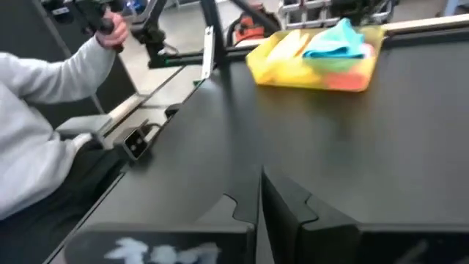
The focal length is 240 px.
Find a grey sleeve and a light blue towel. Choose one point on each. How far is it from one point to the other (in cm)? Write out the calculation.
Grey sleeve: at (42, 81), depth ≈ 64.6 cm
Light blue towel: at (338, 42), depth ≈ 44.9 cm
Gap across the image ≈ 72.3 cm
Depth gap = 64.6 - 44.9 = 19.7 cm
Straight-line distance = √(gap across the image² + depth gap²) = √(72.3² + 19.7²) = 74.9 cm
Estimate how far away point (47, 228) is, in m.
0.57
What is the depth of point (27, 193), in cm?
58.3
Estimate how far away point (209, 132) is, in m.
0.44
